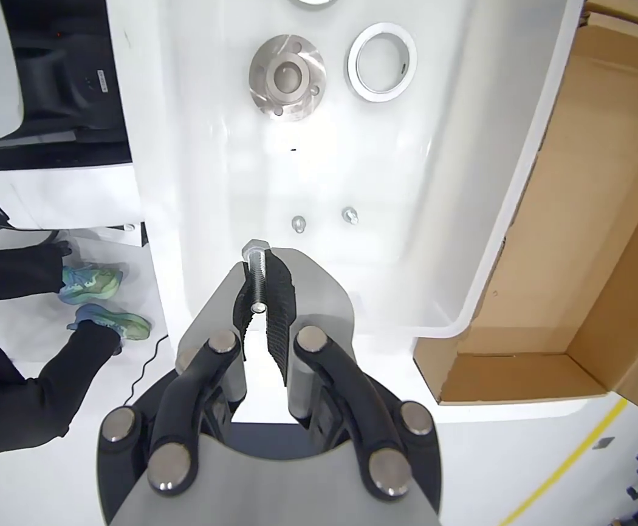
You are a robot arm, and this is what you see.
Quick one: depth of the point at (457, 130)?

Depth: 247 mm.

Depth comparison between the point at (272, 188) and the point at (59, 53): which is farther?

My answer is the point at (59, 53).

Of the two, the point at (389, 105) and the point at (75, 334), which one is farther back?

The farther one is the point at (75, 334).

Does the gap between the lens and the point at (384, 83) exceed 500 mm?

Nope

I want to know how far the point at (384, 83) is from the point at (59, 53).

Approximately 626 mm.

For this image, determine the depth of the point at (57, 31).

That's 448 mm.

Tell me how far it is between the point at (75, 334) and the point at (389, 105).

About 1164 mm apart.

